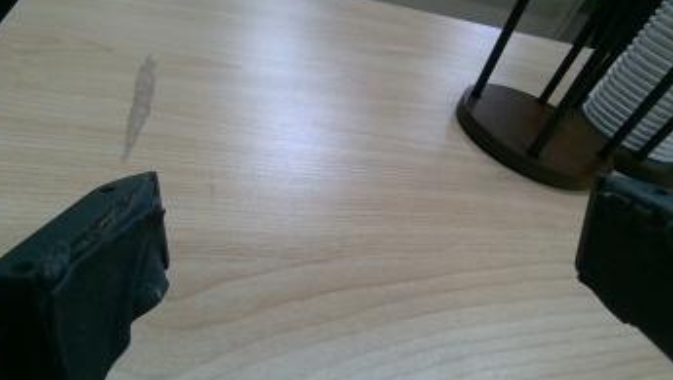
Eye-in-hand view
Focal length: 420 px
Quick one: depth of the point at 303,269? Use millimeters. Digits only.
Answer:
158
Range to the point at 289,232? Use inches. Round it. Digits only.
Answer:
7
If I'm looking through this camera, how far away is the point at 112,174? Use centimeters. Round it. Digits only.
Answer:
17
